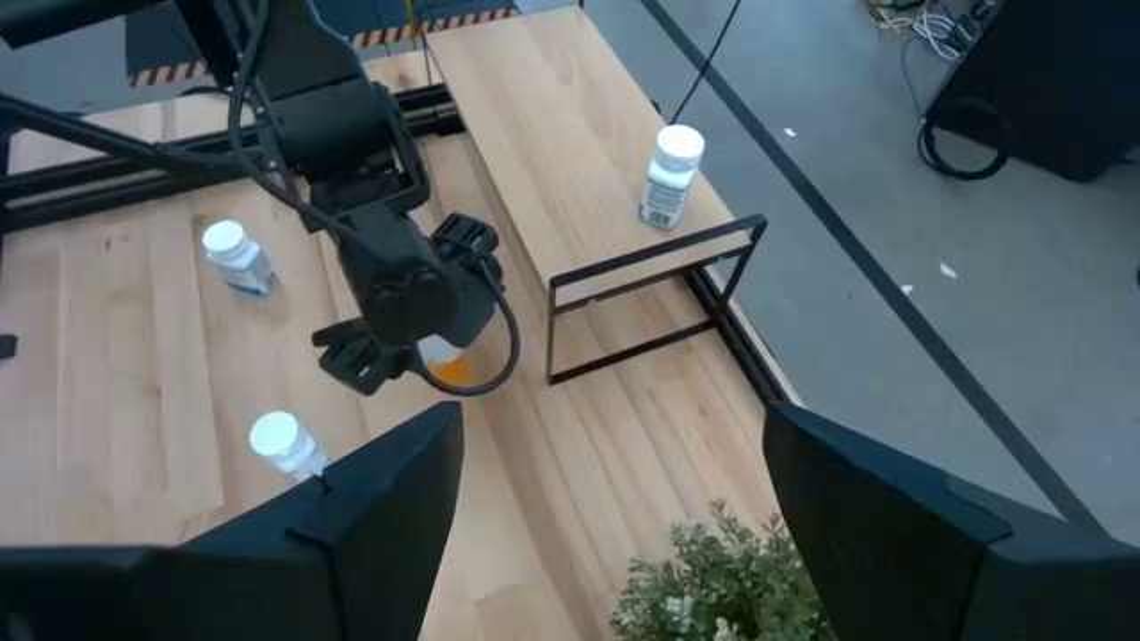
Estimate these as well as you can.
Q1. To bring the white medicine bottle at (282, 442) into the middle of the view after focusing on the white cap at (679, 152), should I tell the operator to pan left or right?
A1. left

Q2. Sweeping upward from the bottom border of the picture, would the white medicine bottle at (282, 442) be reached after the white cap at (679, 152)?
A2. no

